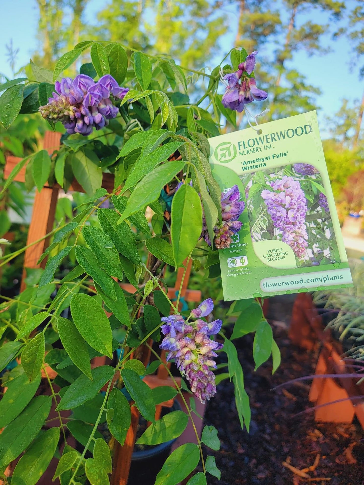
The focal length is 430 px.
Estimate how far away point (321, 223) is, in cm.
37.2
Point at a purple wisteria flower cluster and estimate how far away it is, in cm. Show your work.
Pixel: (193, 347)
Edges: (191, 311), (204, 402)
Span in pixels = sqrt((204 - 191)^2 + (402 - 311)^2) = 92 px
True span ≈ 7.1 cm
Distance = focal length * true span / span in pixels = 430 * 7.1 / 92 = 33.2 cm
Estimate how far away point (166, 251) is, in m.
0.369
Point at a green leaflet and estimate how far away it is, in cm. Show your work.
Pixel: (185, 222)
Edges: (180, 265), (188, 186)
Span in pixels = sqrt((188 - 180)^2 + (265 - 186)^2) = 79 px
True span ≈ 4.8 cm
Distance = focal length * true span / span in pixels = 430 * 4.8 / 79 = 26.1 cm
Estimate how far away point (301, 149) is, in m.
0.378
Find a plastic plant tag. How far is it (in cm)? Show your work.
Pixel: (280, 211)
Edges: (268, 122), (290, 293)
Span in pixels = sqrt((290 - 268)^2 + (293 - 122)^2) = 172 px
True span ≈ 14.9 cm
Distance = focal length * true span / span in pixels = 430 * 14.9 / 172 = 37.2 cm
